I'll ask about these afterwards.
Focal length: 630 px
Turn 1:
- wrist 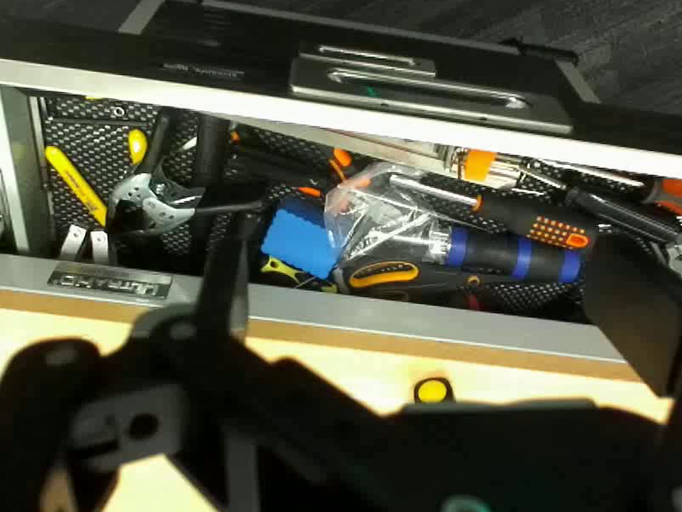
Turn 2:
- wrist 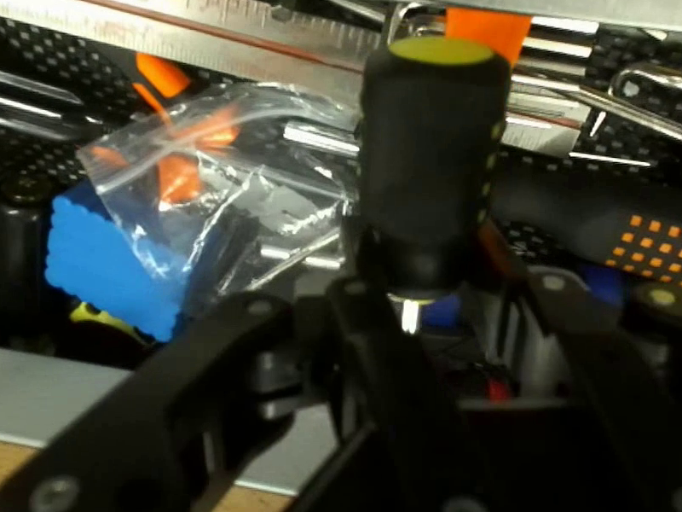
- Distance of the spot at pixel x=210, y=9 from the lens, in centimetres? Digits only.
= 25.1
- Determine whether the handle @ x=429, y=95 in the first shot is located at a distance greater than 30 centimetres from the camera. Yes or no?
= yes
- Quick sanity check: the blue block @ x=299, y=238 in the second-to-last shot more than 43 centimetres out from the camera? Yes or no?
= yes
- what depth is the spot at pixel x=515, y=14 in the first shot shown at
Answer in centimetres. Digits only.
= 129.0
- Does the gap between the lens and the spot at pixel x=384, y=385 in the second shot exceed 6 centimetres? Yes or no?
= yes
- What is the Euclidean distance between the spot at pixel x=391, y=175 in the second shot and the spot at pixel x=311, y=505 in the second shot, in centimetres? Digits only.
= 7.9
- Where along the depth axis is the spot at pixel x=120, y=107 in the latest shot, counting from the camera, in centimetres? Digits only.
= 30.0
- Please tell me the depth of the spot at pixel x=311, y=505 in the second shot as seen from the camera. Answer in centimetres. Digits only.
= 7.7
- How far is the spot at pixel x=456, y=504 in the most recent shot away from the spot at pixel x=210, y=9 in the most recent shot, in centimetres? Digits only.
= 23.1
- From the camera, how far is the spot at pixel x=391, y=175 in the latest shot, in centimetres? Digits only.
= 13.8
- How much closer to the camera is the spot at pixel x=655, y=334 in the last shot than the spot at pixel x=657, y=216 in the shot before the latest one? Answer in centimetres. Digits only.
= 45.2
